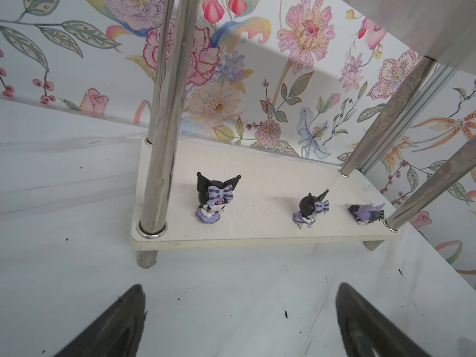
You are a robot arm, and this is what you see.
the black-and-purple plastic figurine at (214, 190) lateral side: Left.
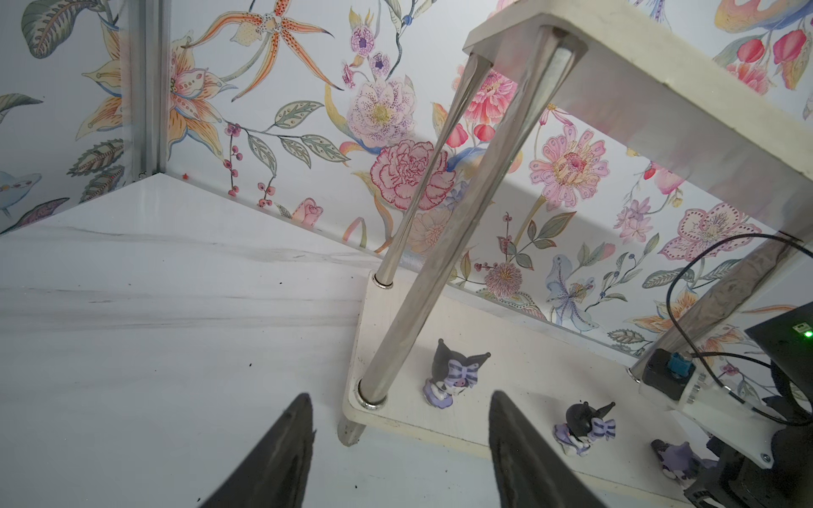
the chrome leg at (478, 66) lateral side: Right.
